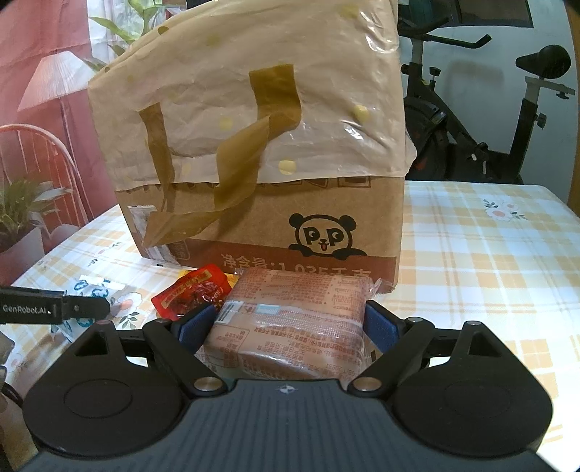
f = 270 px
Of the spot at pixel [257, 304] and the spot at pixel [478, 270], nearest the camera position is the spot at pixel [257, 304].
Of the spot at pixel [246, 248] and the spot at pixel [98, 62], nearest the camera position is the spot at pixel [246, 248].
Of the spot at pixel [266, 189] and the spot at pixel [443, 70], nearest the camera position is the spot at pixel [266, 189].
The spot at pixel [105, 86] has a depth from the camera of 7.2 inches.
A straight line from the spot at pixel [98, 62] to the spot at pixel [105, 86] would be 19.6 inches long.
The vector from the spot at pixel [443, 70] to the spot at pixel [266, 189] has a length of 57.1 inches.
